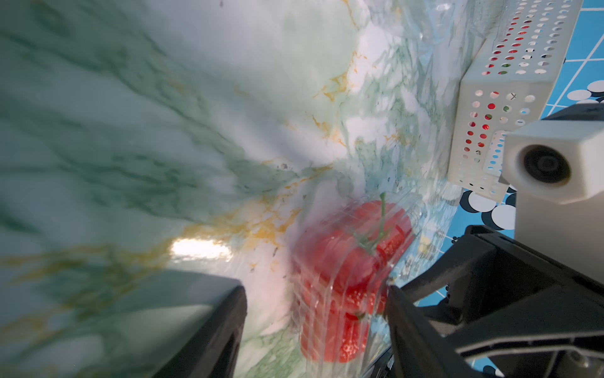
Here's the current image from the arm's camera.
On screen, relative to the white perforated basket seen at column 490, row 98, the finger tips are lower.
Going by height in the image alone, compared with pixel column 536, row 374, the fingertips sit higher.
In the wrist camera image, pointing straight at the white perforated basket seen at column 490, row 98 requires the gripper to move up.
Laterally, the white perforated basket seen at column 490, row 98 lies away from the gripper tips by 21.3 cm right.
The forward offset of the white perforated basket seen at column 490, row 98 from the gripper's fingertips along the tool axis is 20.2 cm.
